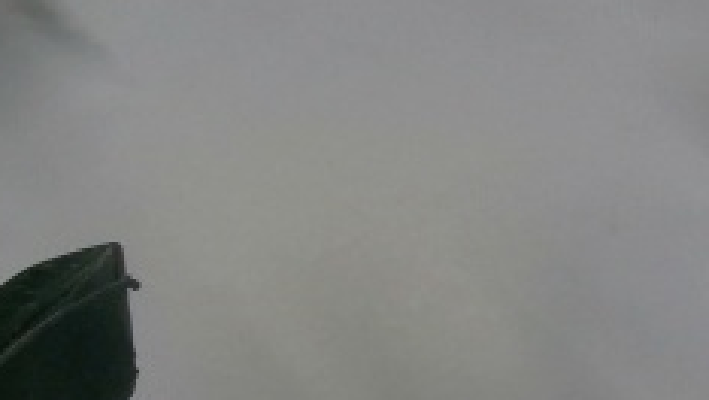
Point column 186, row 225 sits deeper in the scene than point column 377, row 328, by 3 centimeters.
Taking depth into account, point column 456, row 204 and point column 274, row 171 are 8 centimeters apart.
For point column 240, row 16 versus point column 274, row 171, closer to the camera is point column 274, row 171.
